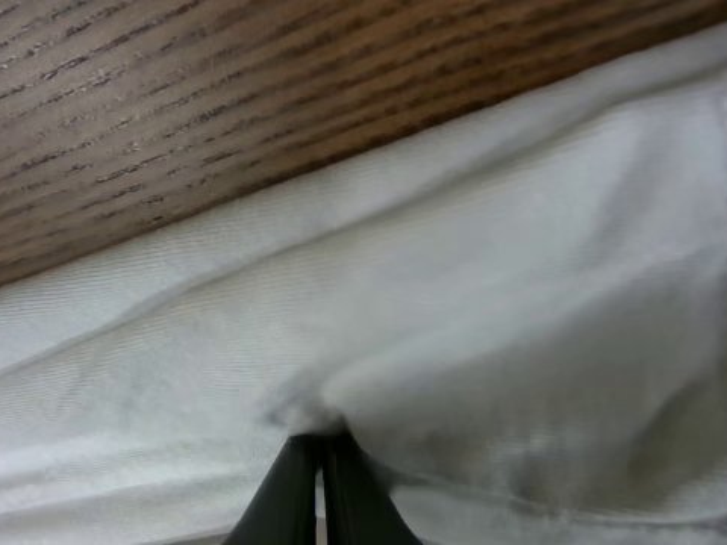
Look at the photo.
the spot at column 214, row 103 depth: 6.7 centimeters
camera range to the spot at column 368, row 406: 8.6 centimeters
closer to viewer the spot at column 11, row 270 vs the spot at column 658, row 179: the spot at column 658, row 179
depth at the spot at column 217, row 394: 8.8 centimeters
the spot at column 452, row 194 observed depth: 6.8 centimeters
